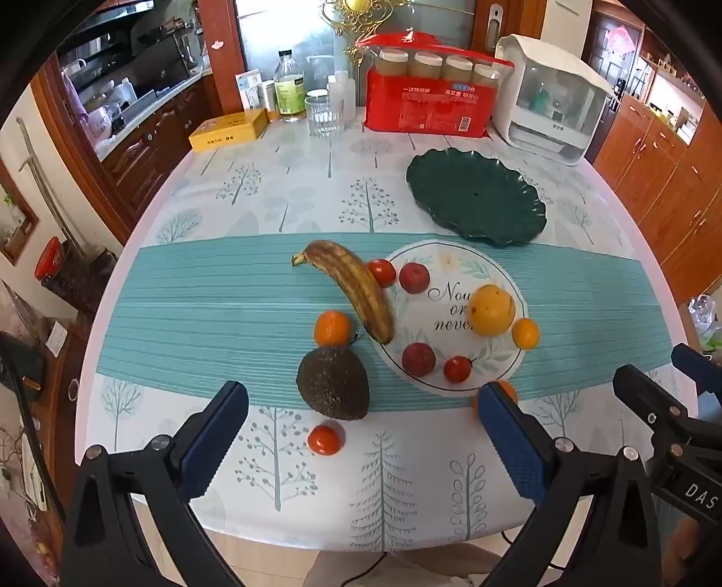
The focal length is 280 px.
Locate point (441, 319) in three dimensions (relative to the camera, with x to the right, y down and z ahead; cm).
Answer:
(9.2, 1.5, 30.2)

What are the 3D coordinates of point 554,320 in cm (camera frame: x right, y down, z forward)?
(25.6, 1.9, 29.9)

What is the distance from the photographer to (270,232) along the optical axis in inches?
14.54

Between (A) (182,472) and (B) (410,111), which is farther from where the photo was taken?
(B) (410,111)

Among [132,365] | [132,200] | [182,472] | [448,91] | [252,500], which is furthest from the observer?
[132,200]

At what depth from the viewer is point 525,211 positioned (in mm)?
381

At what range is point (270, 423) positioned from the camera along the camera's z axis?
247 mm

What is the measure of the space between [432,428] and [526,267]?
0.843 feet

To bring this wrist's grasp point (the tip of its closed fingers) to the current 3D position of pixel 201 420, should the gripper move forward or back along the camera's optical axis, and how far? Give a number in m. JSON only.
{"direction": "back", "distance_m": 0.052}

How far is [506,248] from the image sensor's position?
1.169ft

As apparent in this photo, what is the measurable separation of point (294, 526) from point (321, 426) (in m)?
0.111

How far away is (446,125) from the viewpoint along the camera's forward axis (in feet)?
1.631

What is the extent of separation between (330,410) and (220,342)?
0.159 m

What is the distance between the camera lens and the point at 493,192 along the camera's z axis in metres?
0.408

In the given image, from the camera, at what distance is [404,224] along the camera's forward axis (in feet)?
1.229

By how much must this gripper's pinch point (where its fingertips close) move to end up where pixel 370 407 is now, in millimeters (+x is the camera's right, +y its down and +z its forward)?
(11, 63, 127)

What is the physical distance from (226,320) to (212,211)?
221mm

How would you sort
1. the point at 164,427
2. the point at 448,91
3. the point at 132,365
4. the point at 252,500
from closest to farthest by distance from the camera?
the point at 252,500 → the point at 164,427 → the point at 132,365 → the point at 448,91

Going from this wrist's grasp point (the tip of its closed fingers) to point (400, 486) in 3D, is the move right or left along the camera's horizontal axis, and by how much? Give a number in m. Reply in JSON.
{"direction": "right", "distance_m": 0.039}

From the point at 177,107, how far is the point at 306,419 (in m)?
2.000

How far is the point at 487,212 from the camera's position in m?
0.381

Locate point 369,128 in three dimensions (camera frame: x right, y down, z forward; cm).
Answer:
(2.3, -39.3, 52.4)

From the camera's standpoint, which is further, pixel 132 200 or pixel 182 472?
pixel 132 200

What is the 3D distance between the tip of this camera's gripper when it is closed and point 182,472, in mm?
90

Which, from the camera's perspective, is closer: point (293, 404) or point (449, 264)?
point (293, 404)

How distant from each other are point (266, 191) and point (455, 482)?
0.481m

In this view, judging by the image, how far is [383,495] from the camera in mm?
214
